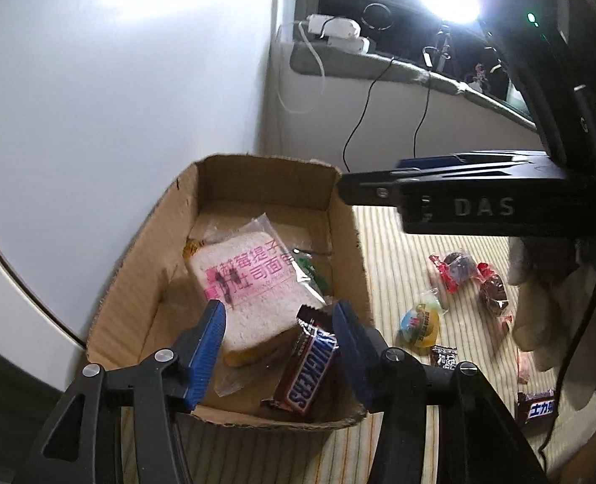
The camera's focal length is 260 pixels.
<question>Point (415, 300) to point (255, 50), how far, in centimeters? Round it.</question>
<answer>48 cm.</answer>
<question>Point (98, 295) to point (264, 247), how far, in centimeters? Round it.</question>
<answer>14 cm.</answer>
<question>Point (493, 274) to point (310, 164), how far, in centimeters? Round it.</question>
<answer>25 cm.</answer>
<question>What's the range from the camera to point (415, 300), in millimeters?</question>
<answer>241 mm.</answer>
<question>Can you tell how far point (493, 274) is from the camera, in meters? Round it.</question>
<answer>0.23 m.</answer>
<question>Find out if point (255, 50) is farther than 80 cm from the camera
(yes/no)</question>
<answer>No.</answer>
